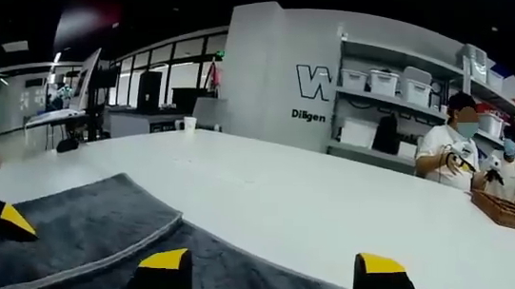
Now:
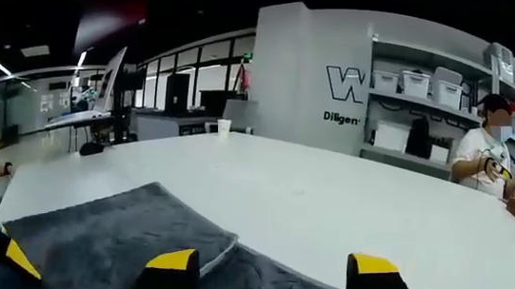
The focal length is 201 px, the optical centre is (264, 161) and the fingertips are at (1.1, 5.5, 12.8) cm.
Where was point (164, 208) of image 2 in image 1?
[128, 194]
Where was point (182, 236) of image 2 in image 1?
[141, 214]
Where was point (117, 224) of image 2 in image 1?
[89, 207]
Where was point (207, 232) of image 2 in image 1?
[161, 211]
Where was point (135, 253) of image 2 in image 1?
[104, 227]
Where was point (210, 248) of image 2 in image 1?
[162, 222]
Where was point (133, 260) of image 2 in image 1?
[102, 232]
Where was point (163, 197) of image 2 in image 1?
[128, 186]
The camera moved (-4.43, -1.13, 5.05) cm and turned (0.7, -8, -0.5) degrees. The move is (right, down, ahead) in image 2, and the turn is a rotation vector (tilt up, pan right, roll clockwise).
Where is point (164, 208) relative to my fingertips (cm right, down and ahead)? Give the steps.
In image 1: (128, 194)
Lens distortion: large, but it mostly cancels out here
Corrected for the turn = (128, 194) rotated by (-0.7, 8, 0.5) degrees = (165, 193)
Parallax in y = 193 - 208 = -15 px
Pixels from centre = 193 - 161 = 32 px
Depth = (focal length · move down - pixels from centre · move ahead) / parallax = (201 · (-1.13) - 32 · 5.05) / (-15) = (-227.13 - 161.6) / (-15) = -388.73 / (-15) = 25.9 cm
Right of the camera ≈ -14.5 cm
Down from the camera ≈ 6.8 cm
From the fingertips = (right, down, depth) - fingertips = (-14.5, 6.8, 25.9) - (1.1, 5.5, 12.8) = (-15.6, 1.3, 13.1) cm
Between the fingers? no
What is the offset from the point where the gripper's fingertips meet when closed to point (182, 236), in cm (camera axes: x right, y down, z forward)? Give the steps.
In image 1: (141, 214)
Lens distortion: large, but it mostly cancels out here
Corrected for the turn = (141, 214) rotated by (-0.7, 8, 0.5) degrees = (176, 212)
Parallax in y = 212 - 236 = -24 px
Pixels from centre = 212 - 161 = 51 px
Depth = (focal length · move down - pixels from centre · move ahead) / parallax = (201 · (-1.13) - 51 · 5.05) / (-24) = (-227.13 - 257.55) / (-24) = -484.68 / (-24) = 20.2 cm
Right of the camera ≈ -9.3 cm
Down from the camera ≈ 8.4 cm
From the fingertips = (right, down, depth) - fingertips = (-9.3, 8.4, 20.2) - (1.1, 5.5, 12.8) = (-10.4, 2.9, 7.4) cm
Between the fingers? no
